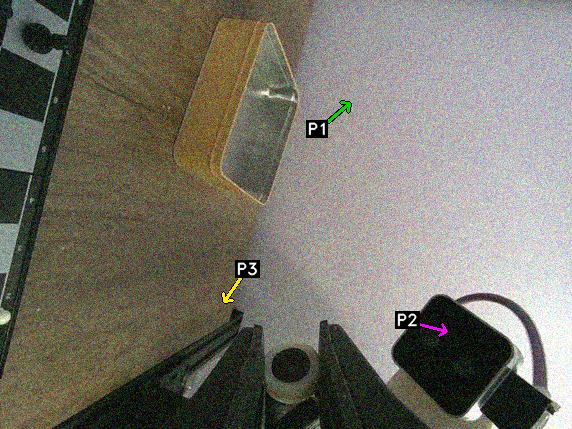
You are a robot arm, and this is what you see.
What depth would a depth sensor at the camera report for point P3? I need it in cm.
63.2

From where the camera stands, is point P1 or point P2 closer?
point P2

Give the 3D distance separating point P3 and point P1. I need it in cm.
44.9

